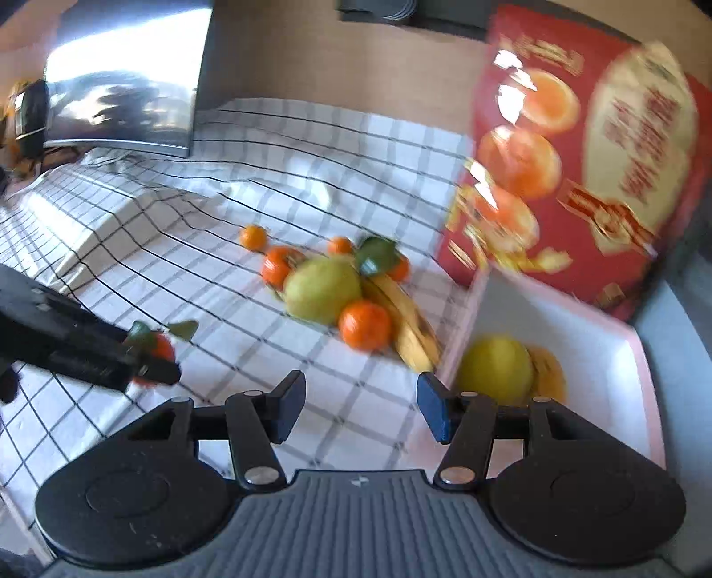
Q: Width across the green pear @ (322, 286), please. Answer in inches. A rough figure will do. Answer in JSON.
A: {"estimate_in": 3}
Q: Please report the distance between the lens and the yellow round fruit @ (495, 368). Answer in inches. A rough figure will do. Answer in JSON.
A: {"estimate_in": 9}
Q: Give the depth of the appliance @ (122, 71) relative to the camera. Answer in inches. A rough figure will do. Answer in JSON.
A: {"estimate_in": 15}
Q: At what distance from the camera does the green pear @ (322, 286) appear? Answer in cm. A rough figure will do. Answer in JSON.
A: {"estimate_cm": 28}
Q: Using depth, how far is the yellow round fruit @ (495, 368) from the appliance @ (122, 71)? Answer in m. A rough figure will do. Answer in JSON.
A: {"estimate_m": 0.71}
